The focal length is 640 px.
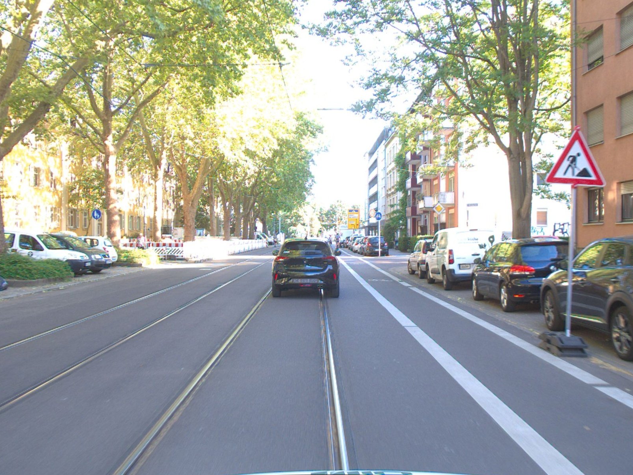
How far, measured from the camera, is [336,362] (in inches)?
306

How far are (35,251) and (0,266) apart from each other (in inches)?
157

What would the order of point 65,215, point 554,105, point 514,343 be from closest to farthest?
point 514,343 < point 554,105 < point 65,215

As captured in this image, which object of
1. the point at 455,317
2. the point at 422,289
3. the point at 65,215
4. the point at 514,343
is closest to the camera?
the point at 514,343

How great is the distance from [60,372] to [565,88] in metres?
28.5

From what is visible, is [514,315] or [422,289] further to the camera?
[422,289]

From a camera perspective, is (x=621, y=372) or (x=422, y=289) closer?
(x=621, y=372)

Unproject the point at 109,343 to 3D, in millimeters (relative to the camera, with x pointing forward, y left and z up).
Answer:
(9302, 2993, -1464)

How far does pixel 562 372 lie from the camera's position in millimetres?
7362

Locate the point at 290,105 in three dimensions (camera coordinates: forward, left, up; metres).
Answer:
(50.66, 2.08, 10.01)

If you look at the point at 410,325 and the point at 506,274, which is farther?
the point at 506,274

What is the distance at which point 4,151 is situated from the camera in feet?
72.0

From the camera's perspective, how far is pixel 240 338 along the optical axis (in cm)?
964

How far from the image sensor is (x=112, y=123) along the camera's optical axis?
43146mm

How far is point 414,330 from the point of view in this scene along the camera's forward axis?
1051 centimetres

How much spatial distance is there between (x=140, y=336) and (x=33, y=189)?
45.0 meters

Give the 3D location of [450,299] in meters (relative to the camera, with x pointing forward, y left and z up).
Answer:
(15.99, -3.37, -1.49)

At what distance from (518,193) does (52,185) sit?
40.9 metres

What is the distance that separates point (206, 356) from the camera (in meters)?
8.16

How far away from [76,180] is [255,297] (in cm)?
4849

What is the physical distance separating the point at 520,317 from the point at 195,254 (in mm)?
35461

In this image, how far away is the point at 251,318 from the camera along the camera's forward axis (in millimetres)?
11994

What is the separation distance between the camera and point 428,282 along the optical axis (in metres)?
21.8
